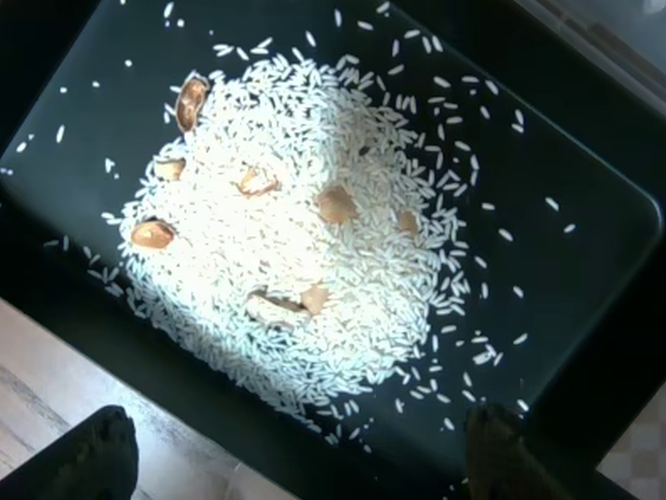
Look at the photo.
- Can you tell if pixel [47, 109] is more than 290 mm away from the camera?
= No.
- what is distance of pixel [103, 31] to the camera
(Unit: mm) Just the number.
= 217
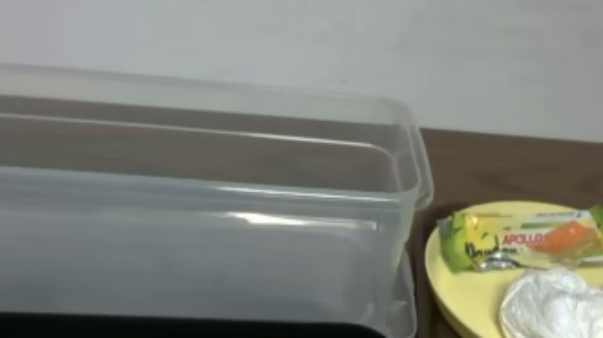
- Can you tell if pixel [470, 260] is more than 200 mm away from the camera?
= Yes.
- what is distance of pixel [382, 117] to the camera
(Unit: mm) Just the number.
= 399
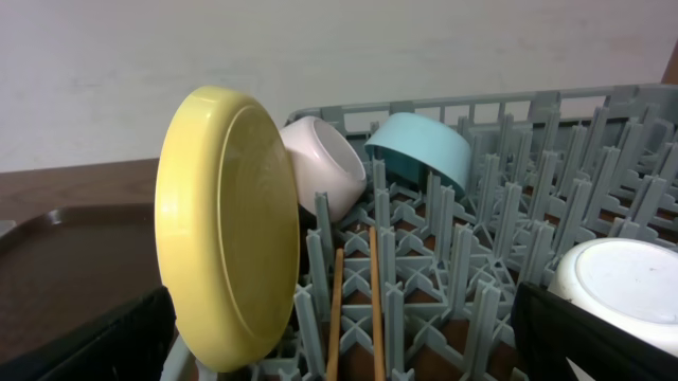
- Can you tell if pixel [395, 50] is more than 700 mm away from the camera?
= No.
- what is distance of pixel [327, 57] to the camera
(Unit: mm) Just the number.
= 548
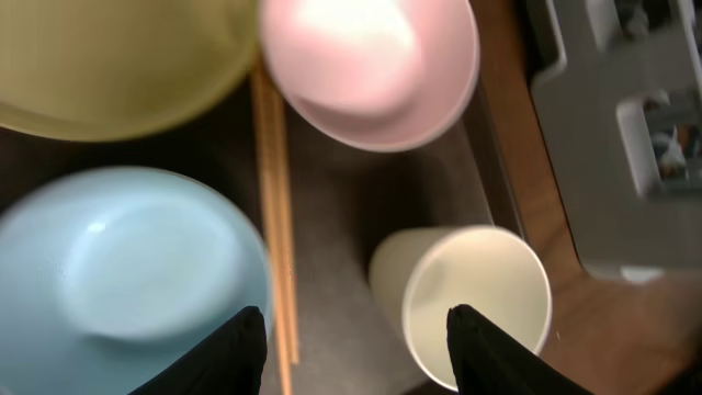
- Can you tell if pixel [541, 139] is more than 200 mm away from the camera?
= Yes.
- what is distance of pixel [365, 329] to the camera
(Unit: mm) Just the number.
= 238
